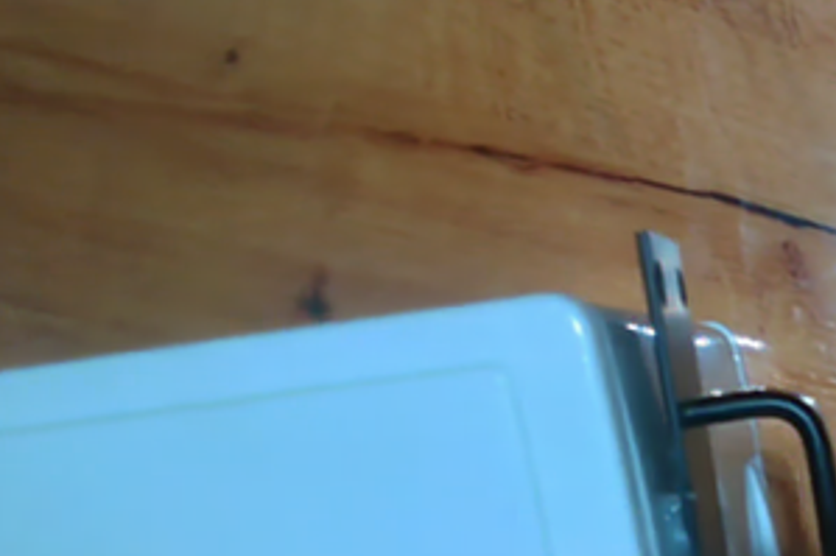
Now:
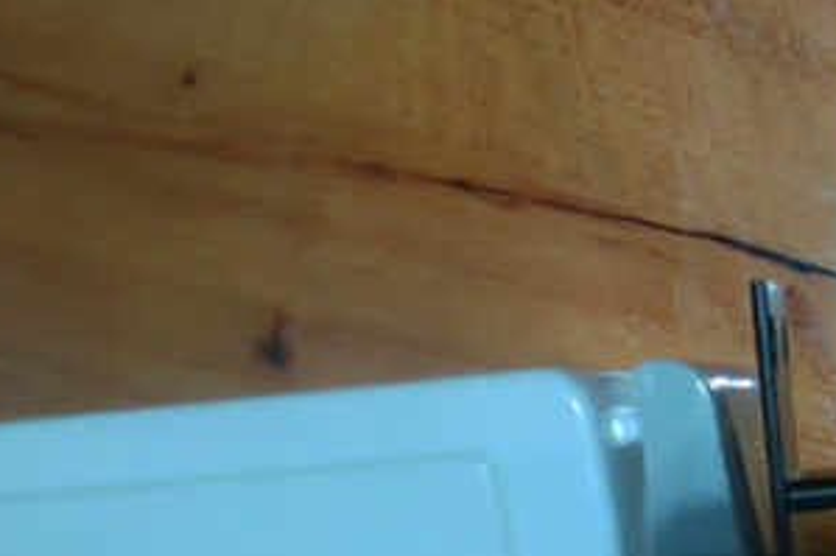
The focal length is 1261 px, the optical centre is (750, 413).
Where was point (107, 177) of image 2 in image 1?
[158, 149]
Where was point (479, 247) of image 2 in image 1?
[499, 208]
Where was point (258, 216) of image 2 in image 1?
[296, 183]
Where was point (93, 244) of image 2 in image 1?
[146, 210]
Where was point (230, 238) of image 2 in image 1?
[271, 204]
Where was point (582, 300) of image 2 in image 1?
[594, 255]
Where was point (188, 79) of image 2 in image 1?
[231, 57]
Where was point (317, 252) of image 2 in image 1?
[350, 215]
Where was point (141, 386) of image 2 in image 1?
[190, 341]
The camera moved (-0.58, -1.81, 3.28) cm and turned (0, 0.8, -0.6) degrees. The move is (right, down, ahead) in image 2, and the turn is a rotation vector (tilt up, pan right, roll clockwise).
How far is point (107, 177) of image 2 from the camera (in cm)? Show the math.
Same point in image 1: (158, 149)
Lens distortion: small
Without the rotation = (158, 149) rotated by (0, -0.8, 0.6) degrees = (139, 141)
Shift in y = 141 - 177 = -36 px
Pixels from centre = 141 - 413 = -272 px
Depth = (focal length × move down - pixels from centre × move ahead) / shift = (1261 × (-1.81) - (-272) × 3.28) / (-36) = (-2282.41 - (-892.16)) / (-36) = -1390.25 / (-36) = 38.6 cm
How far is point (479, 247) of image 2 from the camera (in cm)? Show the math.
Same point in image 1: (499, 208)
Lens distortion: small
Without the rotation = (499, 208) rotated by (0, -0.8, 0.6) degrees = (483, 205)
Shift in y = 205 - 247 = -42 px
Pixels from centre = 205 - 413 = -208 px
Depth = (focal length × move down - pixels from centre × move ahead) / shift = (1261 × (-1.81) - (-208) × 3.28) / (-42) = (-2282.41 - (-682.24)) / (-42) = -1600.17 / (-42) = 38.1 cm
